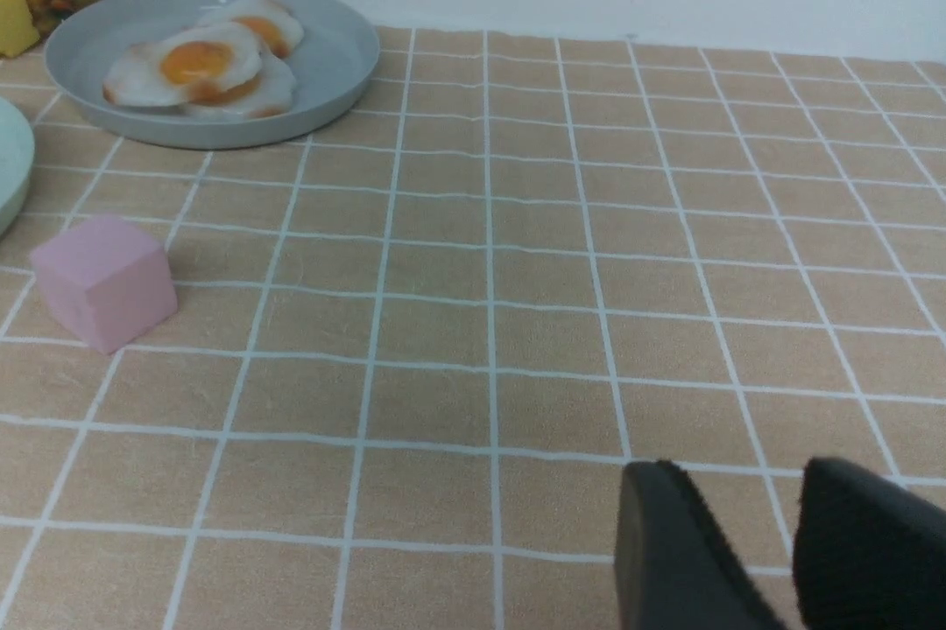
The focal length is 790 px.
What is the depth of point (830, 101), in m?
0.491
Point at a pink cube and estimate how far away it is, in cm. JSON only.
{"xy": [104, 280], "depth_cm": 28.6}
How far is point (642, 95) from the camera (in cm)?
48.5
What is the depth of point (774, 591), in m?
0.247
